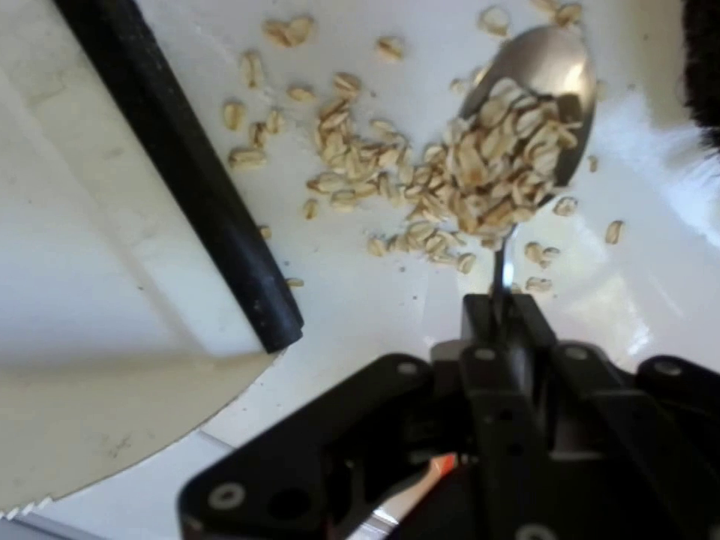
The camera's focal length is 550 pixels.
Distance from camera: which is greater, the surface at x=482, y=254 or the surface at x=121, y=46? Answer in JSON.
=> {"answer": "surface at x=482, y=254"}
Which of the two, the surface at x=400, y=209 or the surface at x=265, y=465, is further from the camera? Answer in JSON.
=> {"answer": "surface at x=400, y=209"}
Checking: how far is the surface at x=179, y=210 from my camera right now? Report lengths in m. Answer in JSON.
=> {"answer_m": 0.185}
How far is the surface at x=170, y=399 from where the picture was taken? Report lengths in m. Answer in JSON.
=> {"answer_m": 0.206}
